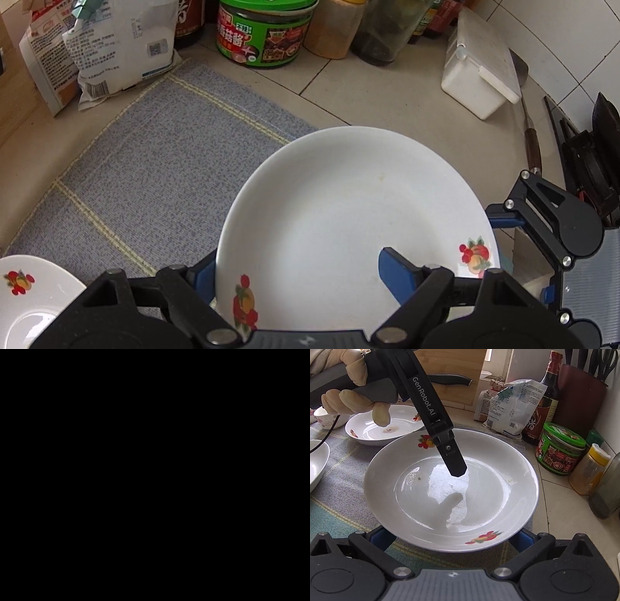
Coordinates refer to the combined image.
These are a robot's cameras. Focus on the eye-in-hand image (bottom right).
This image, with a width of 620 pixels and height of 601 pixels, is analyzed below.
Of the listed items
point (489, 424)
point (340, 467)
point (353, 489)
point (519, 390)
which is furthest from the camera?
point (489, 424)

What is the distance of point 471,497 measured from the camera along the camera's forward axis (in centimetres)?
16.0

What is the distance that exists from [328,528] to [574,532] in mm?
343

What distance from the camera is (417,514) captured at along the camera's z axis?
0.457ft

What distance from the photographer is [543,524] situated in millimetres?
218

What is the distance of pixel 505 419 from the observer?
0.377 m

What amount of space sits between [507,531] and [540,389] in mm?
333

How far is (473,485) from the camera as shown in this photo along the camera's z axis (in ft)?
0.561

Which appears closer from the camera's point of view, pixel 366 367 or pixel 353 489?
pixel 366 367

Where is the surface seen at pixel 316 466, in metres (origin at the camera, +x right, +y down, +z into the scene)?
(-0.258, -0.019, 0.213)

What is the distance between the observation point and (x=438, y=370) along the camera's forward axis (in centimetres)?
37.4

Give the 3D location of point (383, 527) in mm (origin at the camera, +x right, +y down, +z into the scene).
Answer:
(-54, 35, 101)

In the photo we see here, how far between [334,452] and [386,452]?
0.629ft

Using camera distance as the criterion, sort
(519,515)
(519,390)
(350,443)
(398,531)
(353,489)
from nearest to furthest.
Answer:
(398,531)
(519,515)
(353,489)
(350,443)
(519,390)

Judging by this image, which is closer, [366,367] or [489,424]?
[366,367]

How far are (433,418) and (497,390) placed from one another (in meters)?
0.361

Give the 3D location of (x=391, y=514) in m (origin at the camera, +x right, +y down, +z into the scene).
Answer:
(-0.058, 0.031, 0.122)

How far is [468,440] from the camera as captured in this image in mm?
216

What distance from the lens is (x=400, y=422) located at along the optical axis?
36.5cm

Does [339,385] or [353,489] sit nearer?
[339,385]

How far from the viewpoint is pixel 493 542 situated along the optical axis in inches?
4.04

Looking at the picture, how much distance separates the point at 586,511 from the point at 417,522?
296 mm

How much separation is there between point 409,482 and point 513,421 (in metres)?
0.294
